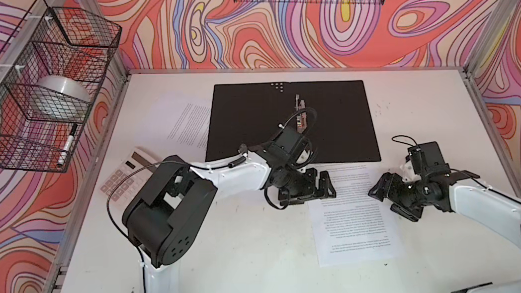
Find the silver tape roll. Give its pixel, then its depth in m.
(58, 95), 0.704 m
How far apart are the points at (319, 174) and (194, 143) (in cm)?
39.5
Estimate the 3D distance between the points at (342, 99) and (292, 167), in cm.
40.2
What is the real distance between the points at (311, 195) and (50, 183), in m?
0.634
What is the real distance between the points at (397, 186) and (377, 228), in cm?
13.4
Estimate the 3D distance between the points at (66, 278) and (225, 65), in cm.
74.7
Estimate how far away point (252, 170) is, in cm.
65.0
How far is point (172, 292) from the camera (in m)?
0.619
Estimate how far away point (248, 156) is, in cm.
66.8
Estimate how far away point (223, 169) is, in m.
0.577
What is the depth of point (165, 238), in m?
0.483
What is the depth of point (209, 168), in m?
0.554
